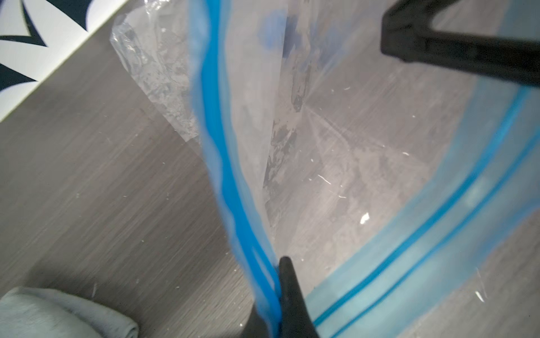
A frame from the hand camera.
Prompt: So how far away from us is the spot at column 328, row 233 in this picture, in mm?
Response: Its depth is about 200mm.

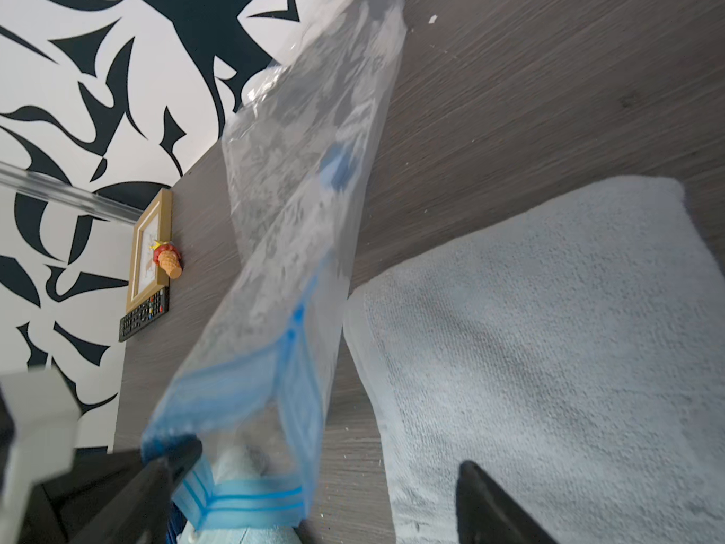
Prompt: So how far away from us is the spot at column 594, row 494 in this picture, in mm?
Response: Its depth is about 175mm.

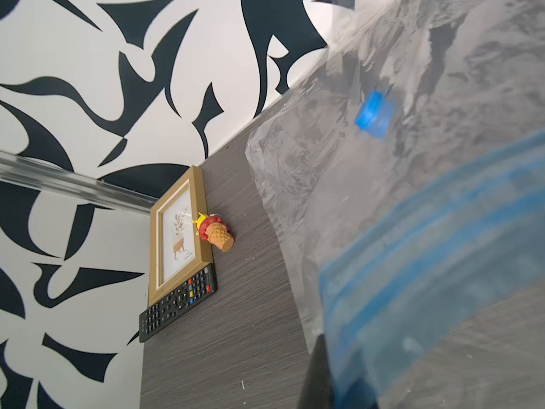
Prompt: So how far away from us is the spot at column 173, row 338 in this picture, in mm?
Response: Its depth is about 504mm.

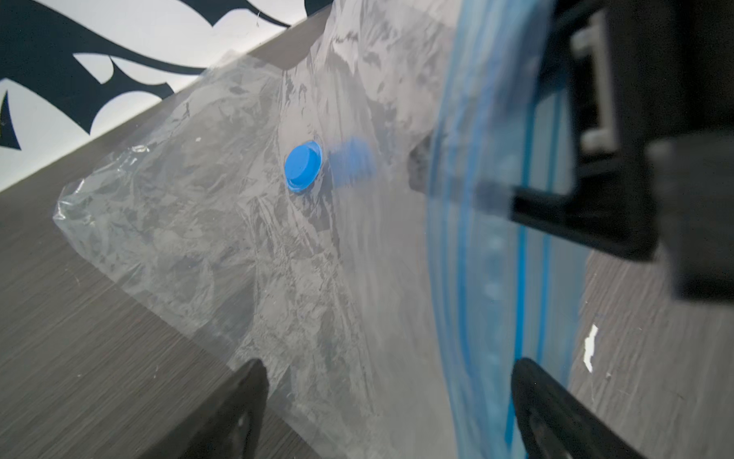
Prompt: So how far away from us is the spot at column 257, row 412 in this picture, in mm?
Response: Its depth is about 96mm.

